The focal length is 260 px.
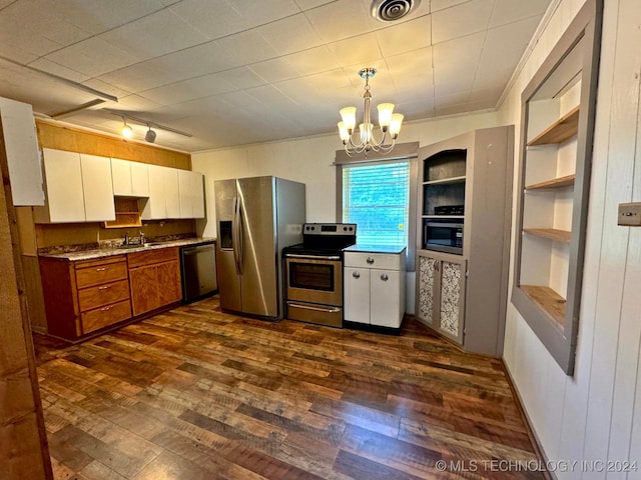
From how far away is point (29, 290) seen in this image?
120 inches

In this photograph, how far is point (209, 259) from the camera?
14.2ft

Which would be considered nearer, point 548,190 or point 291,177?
point 548,190

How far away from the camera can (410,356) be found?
2.44 meters

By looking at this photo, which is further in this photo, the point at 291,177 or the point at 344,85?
the point at 291,177

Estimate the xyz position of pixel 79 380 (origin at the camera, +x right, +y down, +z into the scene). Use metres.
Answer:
(-2.00, 1.17, 2.16)

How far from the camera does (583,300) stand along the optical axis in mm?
1111

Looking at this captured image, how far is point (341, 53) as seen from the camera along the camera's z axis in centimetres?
185

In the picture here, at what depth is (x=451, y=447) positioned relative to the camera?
1491 millimetres

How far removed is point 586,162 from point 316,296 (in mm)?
2606

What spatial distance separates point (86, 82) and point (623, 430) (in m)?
3.79

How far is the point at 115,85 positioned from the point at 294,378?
2.95 meters

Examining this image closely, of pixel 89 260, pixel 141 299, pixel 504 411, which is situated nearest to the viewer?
pixel 504 411

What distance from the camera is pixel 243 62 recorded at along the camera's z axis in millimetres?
1942

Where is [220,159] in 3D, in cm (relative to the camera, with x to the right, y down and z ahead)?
(-174, -141, 454)

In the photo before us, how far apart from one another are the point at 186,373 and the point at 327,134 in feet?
10.8

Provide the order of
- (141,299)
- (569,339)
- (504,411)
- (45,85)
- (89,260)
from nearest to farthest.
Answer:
(569,339) → (504,411) → (45,85) → (89,260) → (141,299)

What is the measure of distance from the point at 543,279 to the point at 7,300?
2819mm

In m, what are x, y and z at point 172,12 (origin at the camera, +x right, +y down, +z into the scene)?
(-0.81, -1.26, 1.44)

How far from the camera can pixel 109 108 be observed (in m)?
2.76

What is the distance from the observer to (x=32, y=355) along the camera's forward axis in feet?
2.98

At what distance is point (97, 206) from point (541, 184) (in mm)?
4430

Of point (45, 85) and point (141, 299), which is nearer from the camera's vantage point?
point (45, 85)
